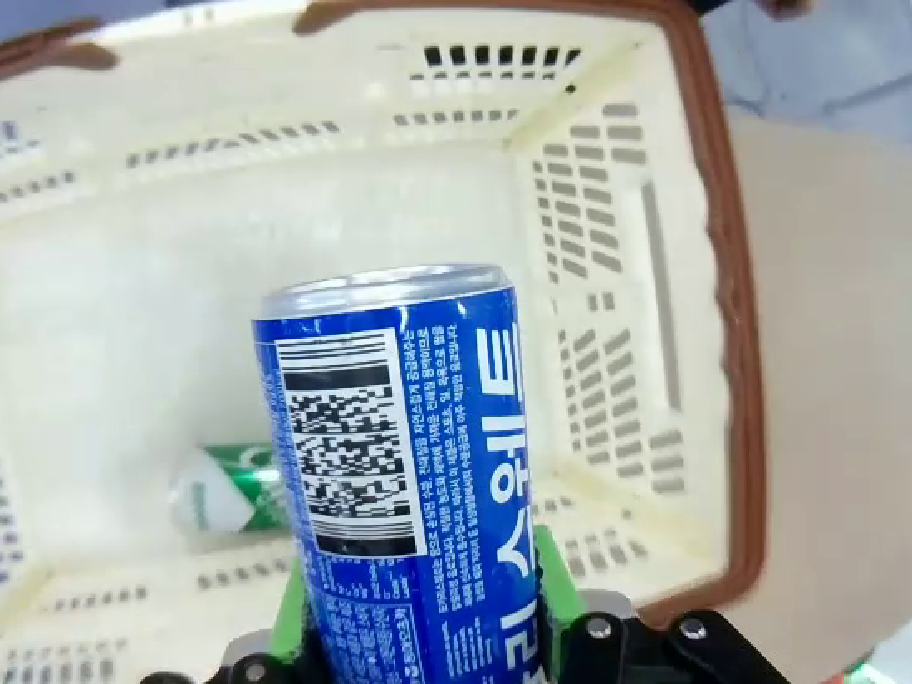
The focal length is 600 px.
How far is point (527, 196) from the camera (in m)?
0.379
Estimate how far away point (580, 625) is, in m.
0.110
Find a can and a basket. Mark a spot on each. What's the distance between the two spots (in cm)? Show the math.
Can: at (391, 369), depth ≈ 9.7 cm
Basket: at (122, 181), depth ≈ 31.0 cm
Offset in the image plane ≈ 22.8 cm
Depth offset = 31.0 − 9.7 = 21.3 cm
Total distance = √(offset in the image plane² + depth offset²) = √(22.8² + 21.3²) = 31.2 cm
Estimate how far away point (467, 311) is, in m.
0.098
